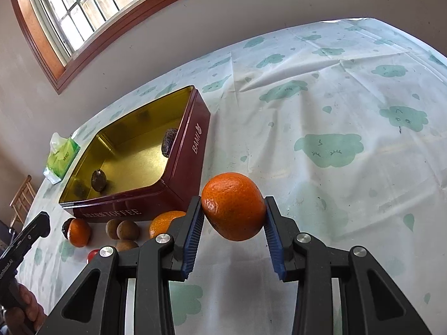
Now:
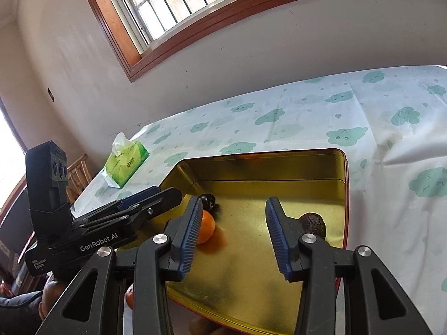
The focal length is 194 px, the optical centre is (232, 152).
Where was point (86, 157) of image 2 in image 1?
[29, 178]
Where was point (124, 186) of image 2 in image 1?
[64, 177]
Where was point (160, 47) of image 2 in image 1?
[80, 56]
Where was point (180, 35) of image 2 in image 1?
[96, 42]
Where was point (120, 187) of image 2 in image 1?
[61, 179]
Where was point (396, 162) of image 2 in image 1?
[252, 88]
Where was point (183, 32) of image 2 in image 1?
[98, 39]
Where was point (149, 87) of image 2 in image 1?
[74, 95]
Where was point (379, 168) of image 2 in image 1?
[233, 94]
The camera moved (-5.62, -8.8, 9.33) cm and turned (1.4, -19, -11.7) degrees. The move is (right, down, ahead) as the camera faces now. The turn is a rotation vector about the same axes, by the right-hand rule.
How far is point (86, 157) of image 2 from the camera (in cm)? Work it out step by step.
Match in image 1: (29, 178)
Lens distortion: too large to triangulate
Estimated depth ≈ 105.4 cm
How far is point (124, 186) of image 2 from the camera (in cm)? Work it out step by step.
Match in image 1: (64, 177)
Lens distortion: too large to triangulate
Estimated depth ≈ 43.4 cm
